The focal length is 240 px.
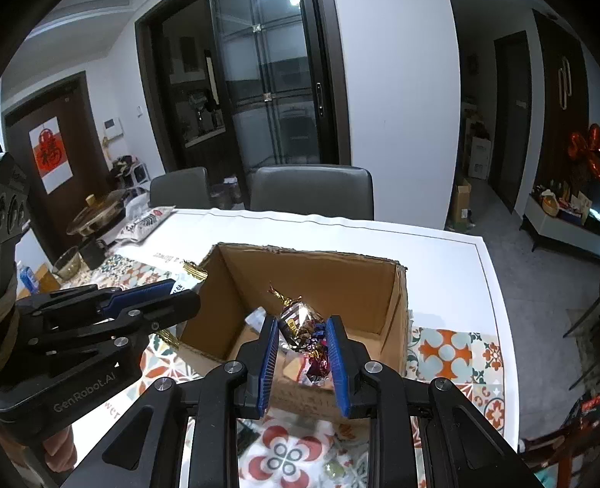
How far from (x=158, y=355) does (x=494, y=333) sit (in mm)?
584

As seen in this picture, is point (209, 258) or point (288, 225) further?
point (288, 225)

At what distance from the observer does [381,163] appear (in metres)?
1.194

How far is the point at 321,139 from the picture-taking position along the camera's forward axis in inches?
51.93

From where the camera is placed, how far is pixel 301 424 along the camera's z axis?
23.2 cm

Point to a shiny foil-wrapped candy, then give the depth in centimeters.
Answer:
[299,321], 11.4 centimeters

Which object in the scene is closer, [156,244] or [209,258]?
[209,258]

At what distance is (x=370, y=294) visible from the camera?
27.0 cm

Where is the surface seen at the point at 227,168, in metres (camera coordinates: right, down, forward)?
(-0.822, -0.866, 2.516)

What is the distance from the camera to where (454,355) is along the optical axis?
26.7 centimetres

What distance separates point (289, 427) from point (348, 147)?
4.172 ft

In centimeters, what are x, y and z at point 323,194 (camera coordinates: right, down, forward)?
(6.4, -13.8, 64.5)

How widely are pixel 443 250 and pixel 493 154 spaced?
312.2cm

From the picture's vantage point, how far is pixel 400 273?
0.736 ft

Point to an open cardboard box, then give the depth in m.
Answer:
(322,275), 0.274 m

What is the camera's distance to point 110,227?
0.676m

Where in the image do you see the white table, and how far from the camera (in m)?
(452, 240), 0.480 m

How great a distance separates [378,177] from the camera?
1.250 m

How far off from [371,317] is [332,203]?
1.311 feet

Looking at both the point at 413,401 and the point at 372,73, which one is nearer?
the point at 413,401
